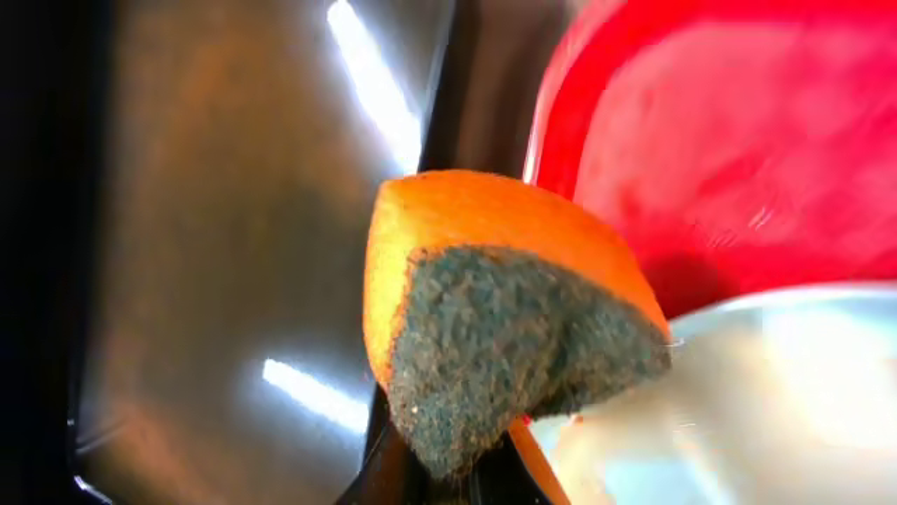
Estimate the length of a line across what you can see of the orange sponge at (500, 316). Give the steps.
Physical size ≈ 4.8 cm
Opposite edges: (427, 173), (551, 414)
Size in pixels = sqrt((551 - 427)^2 + (414 - 173)^2) = 271 px
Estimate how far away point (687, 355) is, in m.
0.131
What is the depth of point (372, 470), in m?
0.062
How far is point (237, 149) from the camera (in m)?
0.183
